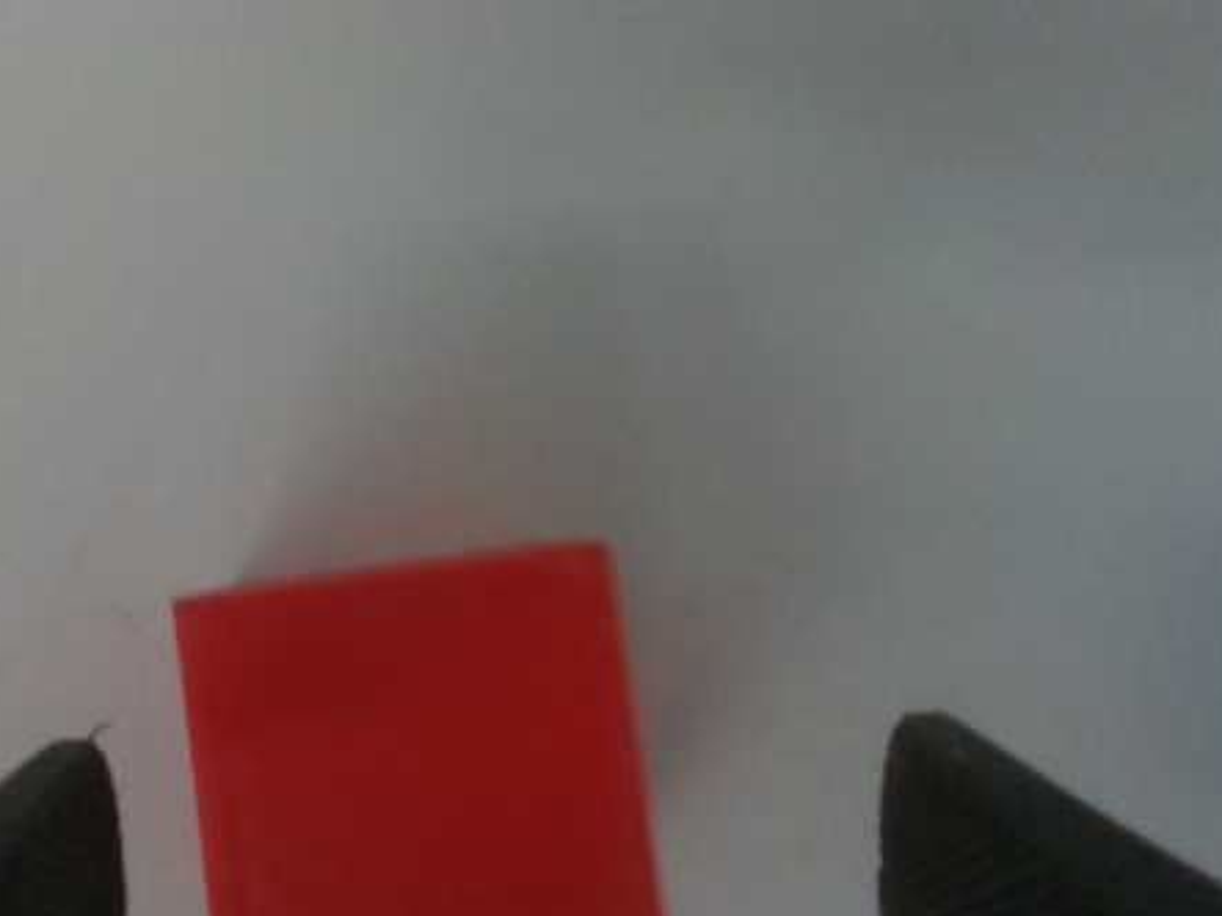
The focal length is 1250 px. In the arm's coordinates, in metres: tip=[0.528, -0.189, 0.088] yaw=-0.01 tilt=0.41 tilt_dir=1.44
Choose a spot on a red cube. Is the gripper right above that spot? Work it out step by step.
Red cube: pixel (415, 760)
Where the gripper would land: (496, 749)
Gap right in the image ~ -0.009 m
Gap up in the image ~ 0.000 m
Image right, in the arm's axes = (cos(yaw), sin(yaw)) = (cos(-0.01), sin(-0.01)) = (1.000, -0.010)
Image up, in the arm's axes = (-sin(yaw), cos(yaw)) = (0.010, 1.000)
Move = gap right * image right + gap up * image up = -0.009 * (1.000, -0.010) + 0.000 * (0.010, 1.000) = (-0.009, 0.000) m
New position = tip + move = (0.528, -0.189) + (-0.009, 0.000) = (0.519, -0.189) m
Length of the move = sqrt((-0.009)**2 + 0.000**2) = 0.009 m
Lined up (within 0.02 m)? 0.009 < 0.02, so yes
